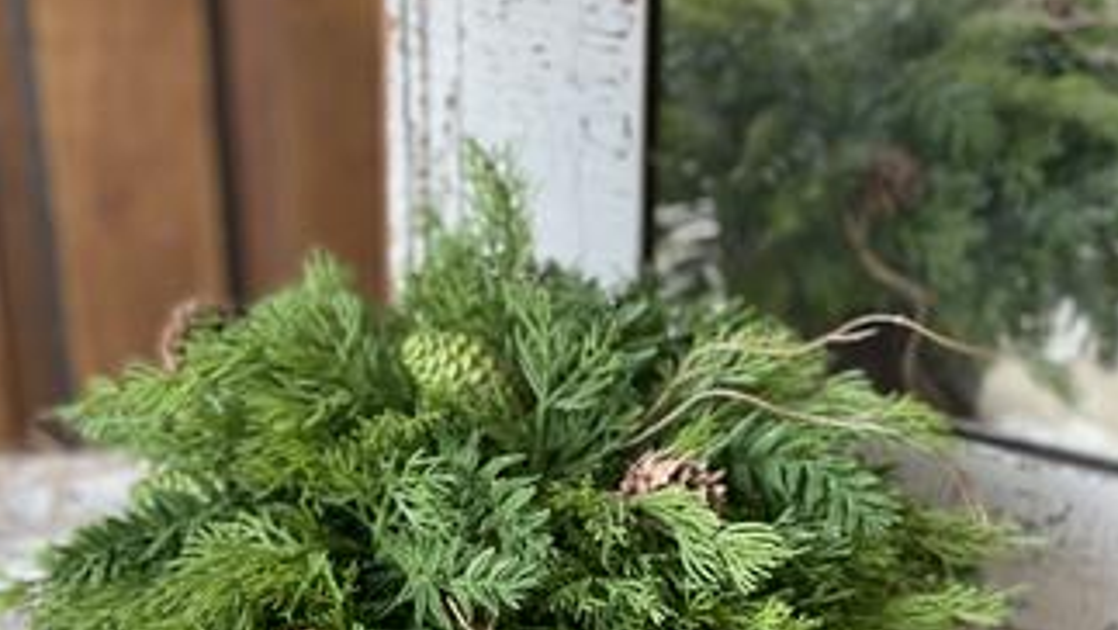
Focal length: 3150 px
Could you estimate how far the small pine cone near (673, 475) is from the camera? About 949 millimetres from the camera.
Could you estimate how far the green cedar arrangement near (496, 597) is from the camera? About 924 millimetres from the camera.
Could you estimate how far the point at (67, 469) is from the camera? About 1304 millimetres from the camera.
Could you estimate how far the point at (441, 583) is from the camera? About 932 millimetres from the camera.
